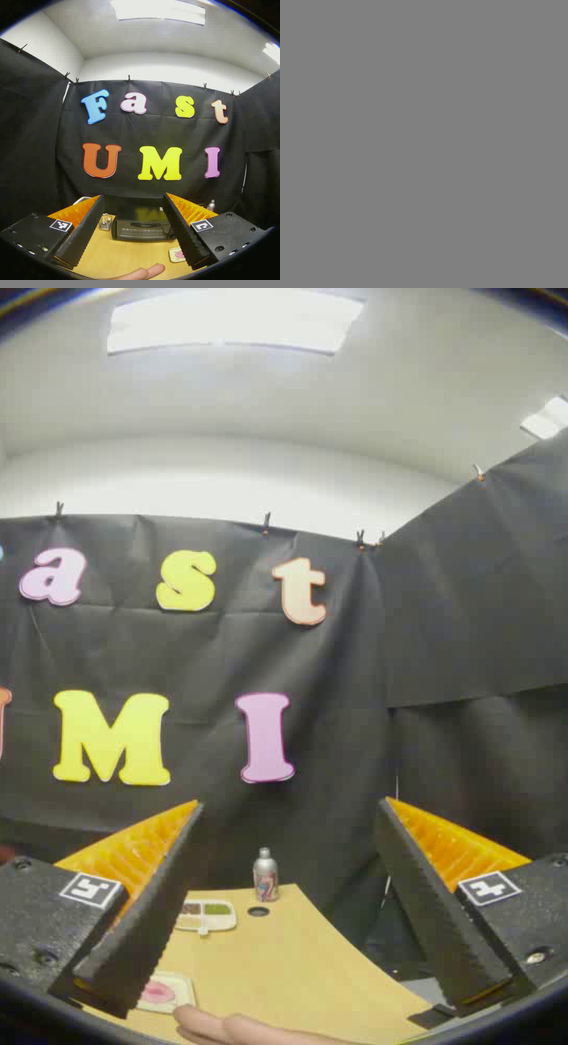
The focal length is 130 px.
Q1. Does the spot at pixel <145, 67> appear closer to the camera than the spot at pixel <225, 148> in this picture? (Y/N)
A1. N

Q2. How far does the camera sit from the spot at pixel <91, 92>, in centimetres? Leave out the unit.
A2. 103.4

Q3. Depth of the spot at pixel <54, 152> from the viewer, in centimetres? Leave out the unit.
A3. 87.6

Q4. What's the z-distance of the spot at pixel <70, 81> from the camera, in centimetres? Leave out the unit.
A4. 101.1

